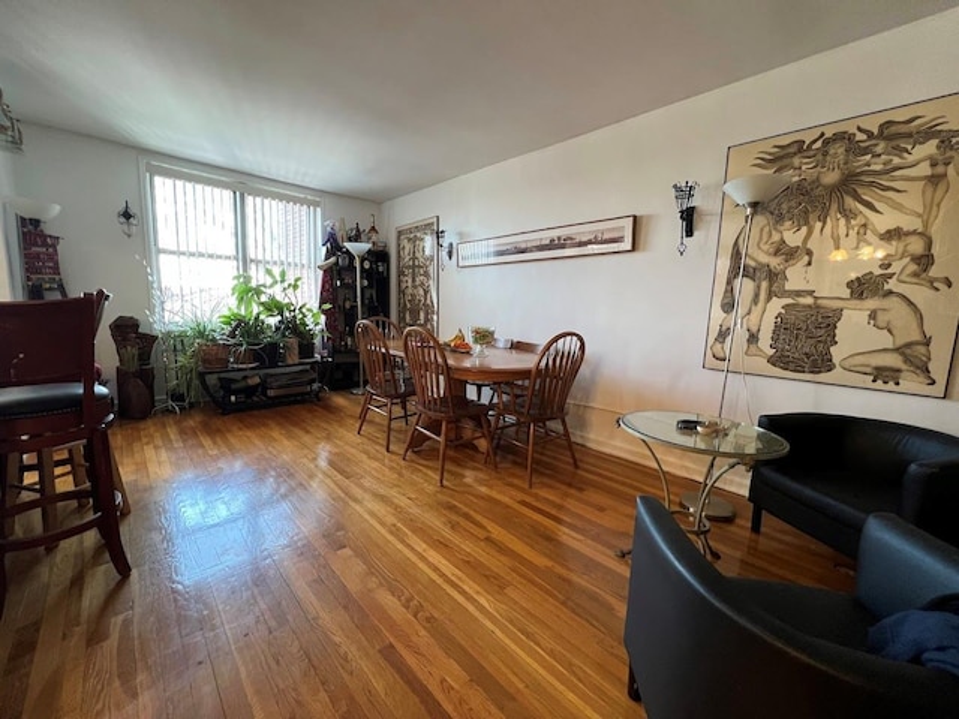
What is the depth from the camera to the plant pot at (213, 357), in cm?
394.4
